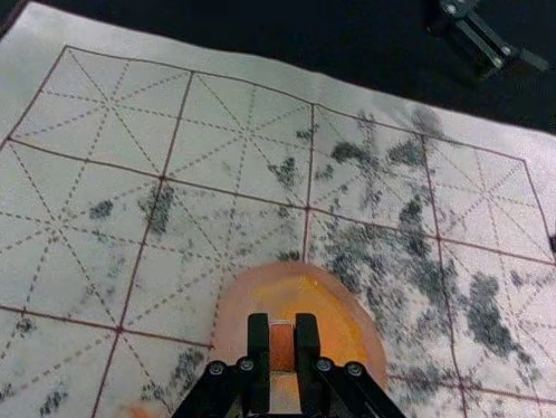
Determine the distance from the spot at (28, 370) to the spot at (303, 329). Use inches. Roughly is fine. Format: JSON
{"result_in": 6}

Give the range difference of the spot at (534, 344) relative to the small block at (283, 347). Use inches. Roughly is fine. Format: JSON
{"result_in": 5}

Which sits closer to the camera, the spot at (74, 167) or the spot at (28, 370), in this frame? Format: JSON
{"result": "spot at (28, 370)"}

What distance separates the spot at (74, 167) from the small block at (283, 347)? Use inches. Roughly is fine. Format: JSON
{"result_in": 7}

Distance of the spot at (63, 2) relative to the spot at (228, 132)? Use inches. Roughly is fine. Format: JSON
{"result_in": 7}

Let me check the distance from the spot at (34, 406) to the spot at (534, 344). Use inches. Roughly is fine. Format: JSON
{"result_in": 12}

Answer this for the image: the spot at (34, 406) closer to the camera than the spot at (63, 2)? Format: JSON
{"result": true}

